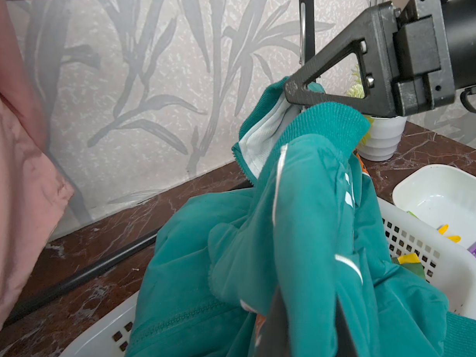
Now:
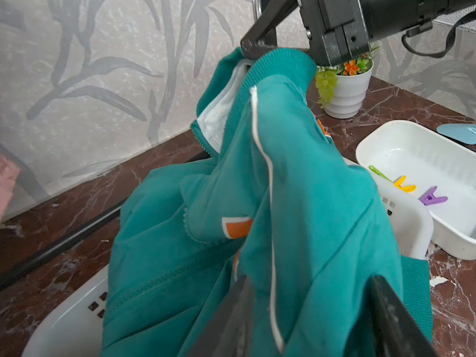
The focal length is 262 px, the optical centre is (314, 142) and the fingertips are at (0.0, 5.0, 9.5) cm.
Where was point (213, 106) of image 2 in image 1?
[255, 129]
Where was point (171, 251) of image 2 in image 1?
[201, 284]
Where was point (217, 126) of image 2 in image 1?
[257, 150]
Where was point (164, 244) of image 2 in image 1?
[195, 274]
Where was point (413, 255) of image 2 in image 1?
[467, 315]
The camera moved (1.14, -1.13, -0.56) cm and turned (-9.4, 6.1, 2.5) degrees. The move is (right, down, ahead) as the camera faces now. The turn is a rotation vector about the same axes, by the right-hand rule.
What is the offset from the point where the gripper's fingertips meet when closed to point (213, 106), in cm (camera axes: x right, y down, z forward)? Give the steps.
Match in image 1: (255, 129)
Lens distortion: small, but non-square pixels can throw off triangulation
Estimated depth ≈ 24.1 cm
Right of the camera ≈ -9.4 cm
Down from the camera ≈ -3.1 cm
From the fingertips = (right, down, depth) - fingertips = (-9.4, -3.1, 24.1) - (0.0, 5.0, 9.5) = (-9.4, -8.1, 14.6) cm
If I closed now, would that point be between the fingertips? no
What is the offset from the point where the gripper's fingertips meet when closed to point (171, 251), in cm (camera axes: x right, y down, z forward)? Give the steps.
Match in image 1: (201, 284)
Lens distortion: small, but non-square pixels can throw off triangulation
Estimated depth ≈ 22.5 cm
Right of the camera ≈ -12.3 cm
Down from the camera ≈ 8.8 cm
From the fingertips = (right, down, depth) - fingertips = (-12.3, 8.8, 22.5) - (0.0, 5.0, 9.5) = (-12.3, 3.8, 13.0) cm
If I closed now, would that point be between the fingertips? no
